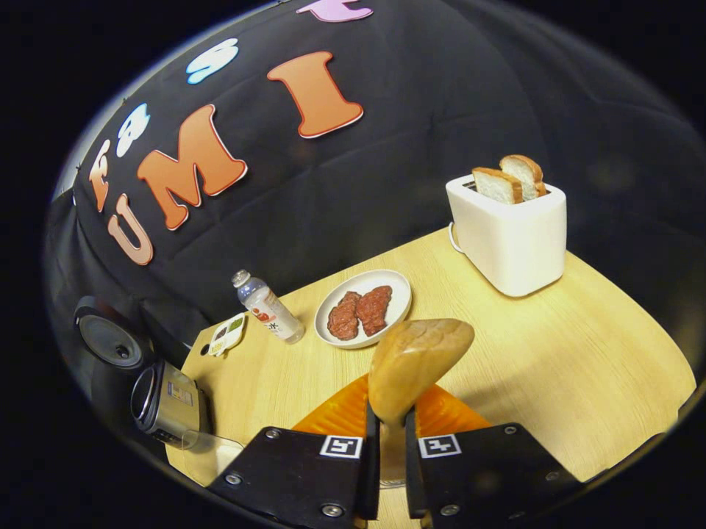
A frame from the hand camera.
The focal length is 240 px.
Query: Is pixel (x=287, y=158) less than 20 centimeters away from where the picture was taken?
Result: nope
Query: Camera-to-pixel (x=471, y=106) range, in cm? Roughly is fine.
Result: 42 centimeters
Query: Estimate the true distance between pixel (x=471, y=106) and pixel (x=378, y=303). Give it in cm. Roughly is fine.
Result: 59 centimeters
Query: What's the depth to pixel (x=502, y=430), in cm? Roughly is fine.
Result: 5 centimeters
